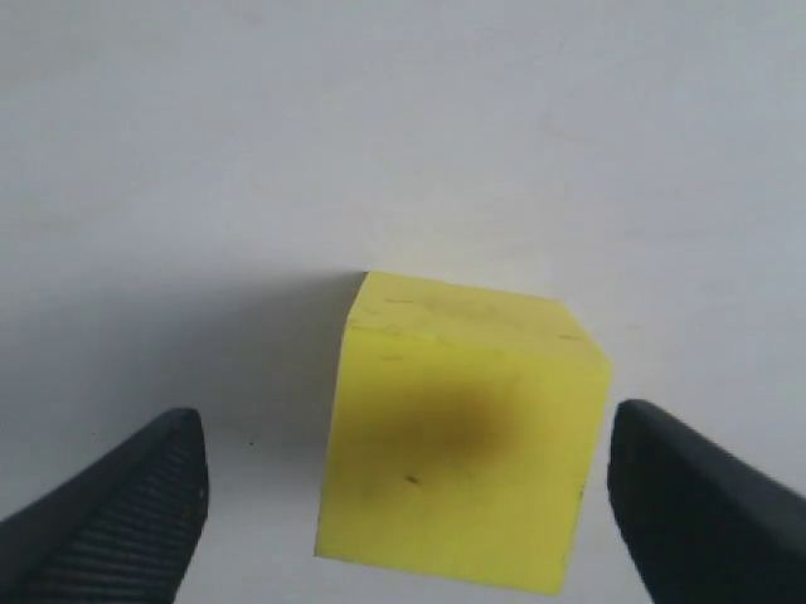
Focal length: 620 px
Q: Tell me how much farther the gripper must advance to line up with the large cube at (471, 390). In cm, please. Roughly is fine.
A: about 2 cm
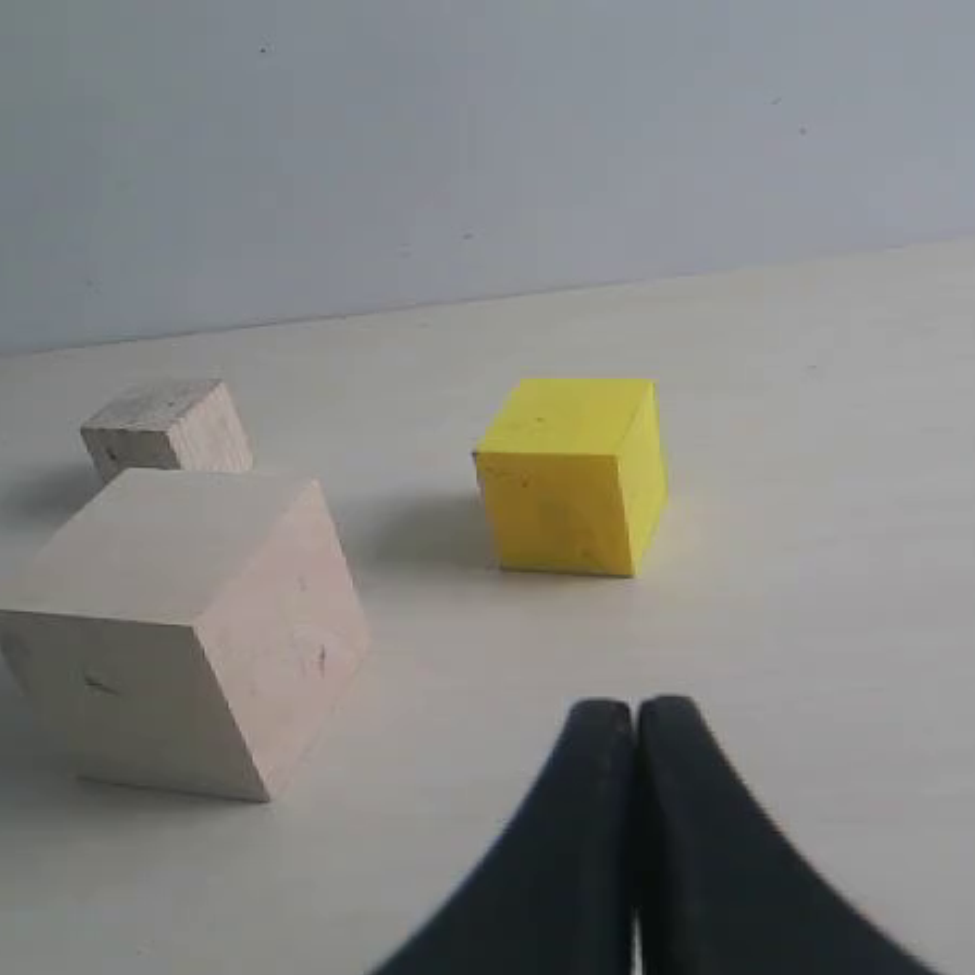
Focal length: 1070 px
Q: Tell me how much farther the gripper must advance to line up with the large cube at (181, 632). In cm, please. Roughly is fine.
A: about 18 cm
